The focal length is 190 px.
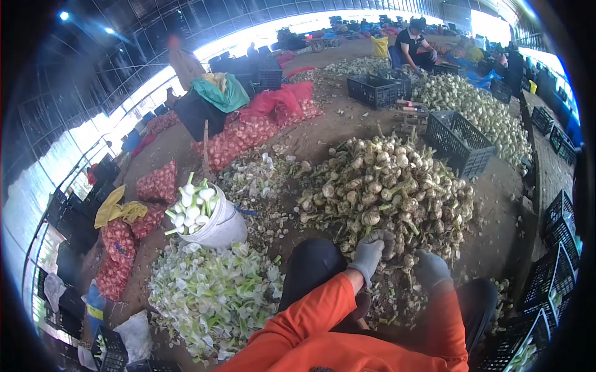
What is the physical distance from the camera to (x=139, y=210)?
1.327 meters

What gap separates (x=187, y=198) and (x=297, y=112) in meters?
1.278

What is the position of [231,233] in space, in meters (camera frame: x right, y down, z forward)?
(-0.315, 0.201, 0.906)

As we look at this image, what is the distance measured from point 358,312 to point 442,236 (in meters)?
0.464

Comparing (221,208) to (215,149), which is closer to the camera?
(221,208)

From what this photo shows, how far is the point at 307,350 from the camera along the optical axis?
7.59 inches

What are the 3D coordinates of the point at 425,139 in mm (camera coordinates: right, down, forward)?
(964, -396, 1148)

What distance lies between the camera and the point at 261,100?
1485 millimetres

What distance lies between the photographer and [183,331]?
27.26 inches

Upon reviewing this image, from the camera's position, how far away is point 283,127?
170.1cm

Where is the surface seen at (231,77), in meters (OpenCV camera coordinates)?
(-0.594, -1.072, 1.488)

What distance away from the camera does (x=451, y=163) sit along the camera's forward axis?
91.2 centimetres

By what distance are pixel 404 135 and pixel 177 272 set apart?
1.691 m

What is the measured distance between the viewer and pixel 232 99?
5.237 ft

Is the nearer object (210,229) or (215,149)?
(210,229)

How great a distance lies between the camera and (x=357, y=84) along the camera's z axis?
1.750m

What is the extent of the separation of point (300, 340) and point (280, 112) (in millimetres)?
1786

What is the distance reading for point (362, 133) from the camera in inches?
56.83

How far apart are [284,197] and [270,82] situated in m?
1.196

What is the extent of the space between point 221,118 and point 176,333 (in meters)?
1.793
